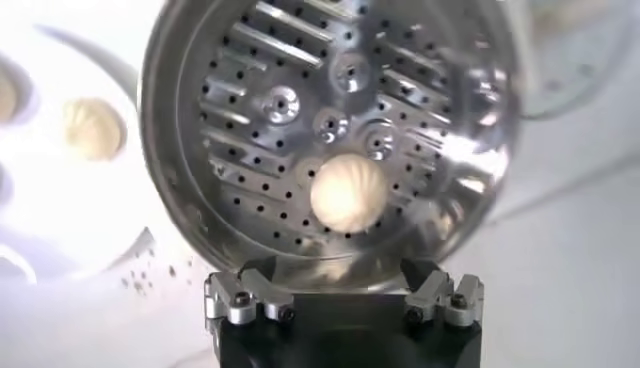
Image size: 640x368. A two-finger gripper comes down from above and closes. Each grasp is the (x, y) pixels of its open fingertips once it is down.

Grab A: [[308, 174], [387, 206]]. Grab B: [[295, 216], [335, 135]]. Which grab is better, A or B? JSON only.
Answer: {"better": "A", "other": "slips"}

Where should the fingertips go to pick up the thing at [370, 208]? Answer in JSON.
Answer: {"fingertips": [[327, 230], [372, 154]]}

